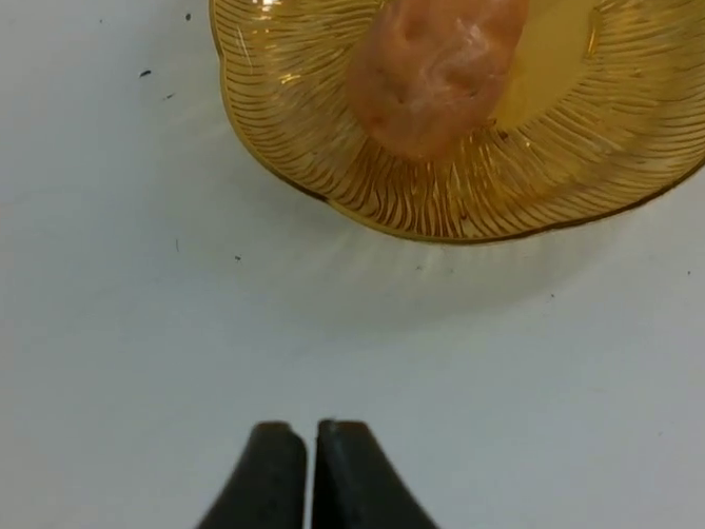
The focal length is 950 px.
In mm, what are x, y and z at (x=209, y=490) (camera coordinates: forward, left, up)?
(409, 62, -98)

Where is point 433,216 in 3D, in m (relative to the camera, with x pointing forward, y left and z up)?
(0.409, -0.034, 0.021)

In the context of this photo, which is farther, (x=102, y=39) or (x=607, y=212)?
(x=102, y=39)

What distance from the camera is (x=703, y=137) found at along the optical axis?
388mm

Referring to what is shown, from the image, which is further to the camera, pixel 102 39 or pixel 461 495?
pixel 102 39

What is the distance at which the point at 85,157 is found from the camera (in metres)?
0.473

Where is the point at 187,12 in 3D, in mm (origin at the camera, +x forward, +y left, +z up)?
(490, 86, 132)

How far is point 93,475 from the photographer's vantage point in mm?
420

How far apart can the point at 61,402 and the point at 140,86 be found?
0.537 feet

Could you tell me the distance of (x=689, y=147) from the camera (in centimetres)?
39.0

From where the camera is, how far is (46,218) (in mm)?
466

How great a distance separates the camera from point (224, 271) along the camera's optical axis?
1.443 feet

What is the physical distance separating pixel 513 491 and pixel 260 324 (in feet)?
0.427

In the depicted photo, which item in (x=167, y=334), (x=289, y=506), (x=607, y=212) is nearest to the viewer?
(x=289, y=506)

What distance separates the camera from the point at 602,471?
1.258 feet

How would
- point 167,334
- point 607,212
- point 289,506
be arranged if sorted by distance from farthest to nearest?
point 167,334 > point 607,212 > point 289,506

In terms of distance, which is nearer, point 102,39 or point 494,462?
point 494,462

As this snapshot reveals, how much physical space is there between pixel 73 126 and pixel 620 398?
29.3 centimetres

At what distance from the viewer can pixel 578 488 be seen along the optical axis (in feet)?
1.257

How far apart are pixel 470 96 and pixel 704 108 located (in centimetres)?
9.6

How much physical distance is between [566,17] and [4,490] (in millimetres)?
335

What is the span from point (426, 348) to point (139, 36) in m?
0.225

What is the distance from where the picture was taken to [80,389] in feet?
1.425
